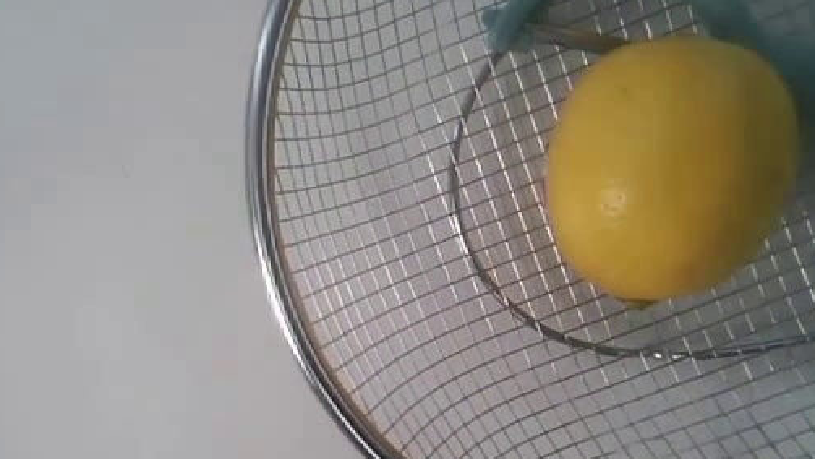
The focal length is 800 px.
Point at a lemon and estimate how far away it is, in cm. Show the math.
Position in the image: (674, 150)
Edges: (672, 38), (672, 297)
Size in pixels = 297 - 38 = 259 px
True size ≈ 5.9 cm
Depth = focal length * true size / size in pixels = 800 * 5.9 / 259 = 18.2 cm
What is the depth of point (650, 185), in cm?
17.5
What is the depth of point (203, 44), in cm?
24.2
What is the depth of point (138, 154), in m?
0.245
